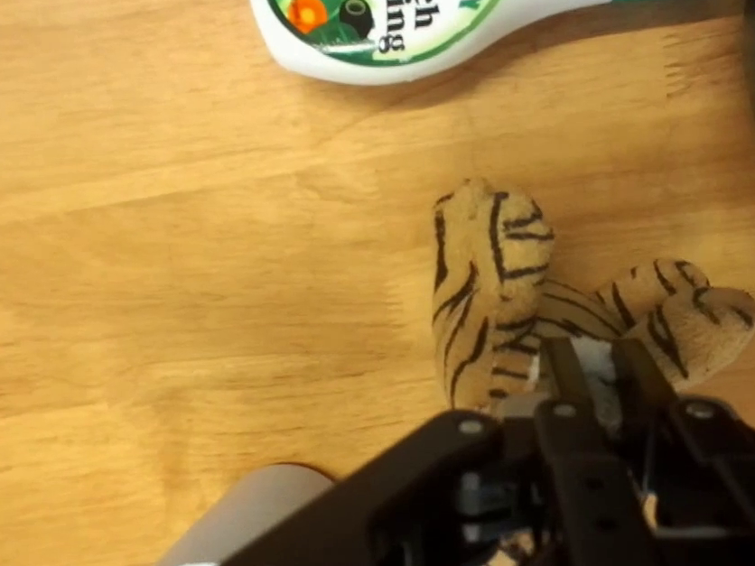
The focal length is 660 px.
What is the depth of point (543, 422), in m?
0.12
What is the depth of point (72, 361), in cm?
26.6
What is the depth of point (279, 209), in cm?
24.9
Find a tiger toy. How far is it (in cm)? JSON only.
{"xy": [501, 306], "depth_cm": 18.2}
